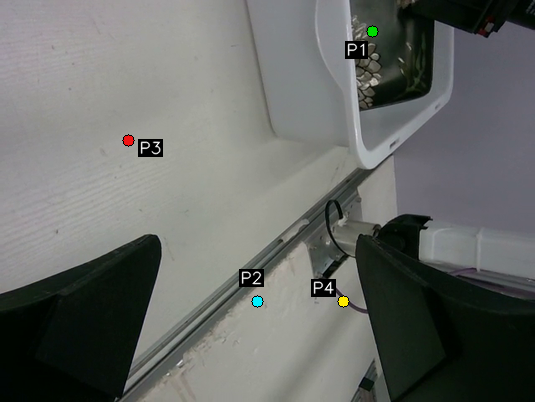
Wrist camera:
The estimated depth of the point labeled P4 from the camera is 28 inches.
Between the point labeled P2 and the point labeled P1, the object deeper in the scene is the point labeled P2.
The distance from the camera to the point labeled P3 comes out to 12 inches.
